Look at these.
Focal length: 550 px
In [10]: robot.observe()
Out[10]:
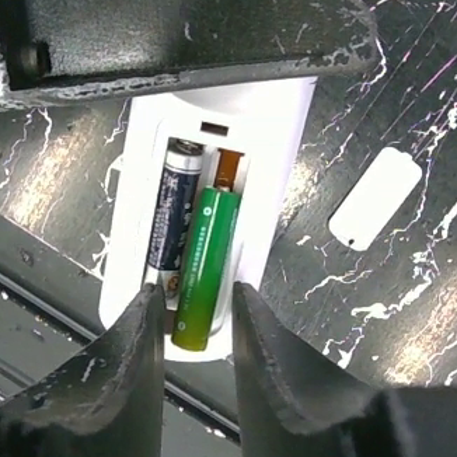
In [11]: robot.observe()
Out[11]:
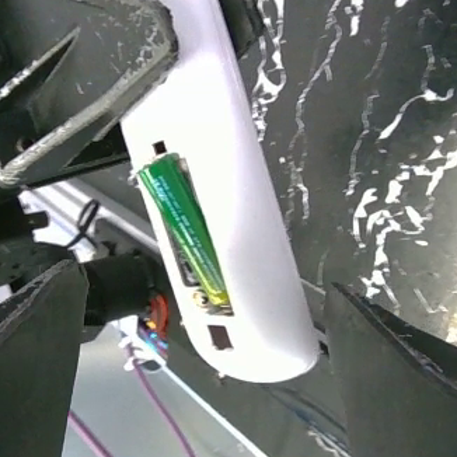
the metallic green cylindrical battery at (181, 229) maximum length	45 mm.
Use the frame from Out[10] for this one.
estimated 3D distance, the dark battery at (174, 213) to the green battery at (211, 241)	12 mm.
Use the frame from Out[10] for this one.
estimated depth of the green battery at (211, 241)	142 mm.
